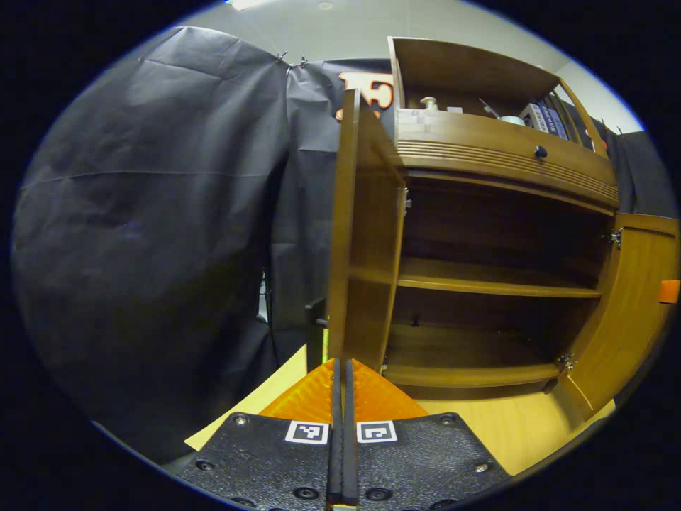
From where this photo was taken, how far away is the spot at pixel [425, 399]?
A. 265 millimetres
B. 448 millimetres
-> B
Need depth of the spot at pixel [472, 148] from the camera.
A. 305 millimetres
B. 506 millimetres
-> A
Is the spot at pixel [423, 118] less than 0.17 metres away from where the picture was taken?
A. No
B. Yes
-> A
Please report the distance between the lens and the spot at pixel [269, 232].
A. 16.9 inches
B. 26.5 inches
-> B
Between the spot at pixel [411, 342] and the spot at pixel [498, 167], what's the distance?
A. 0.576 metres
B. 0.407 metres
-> A
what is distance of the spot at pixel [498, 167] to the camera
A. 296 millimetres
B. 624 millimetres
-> A
